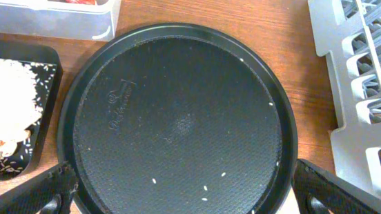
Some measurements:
**Question:** How far does the arm still need to advance before the fingertips are even with the round black tray located at (179, 120)?
Options: 9 inches | 6 inches
**Answer:** 9 inches

**Question:** In this picture, the round black tray located at (179, 120) is left of the gripper or right?
Options: left | right
**Answer:** left

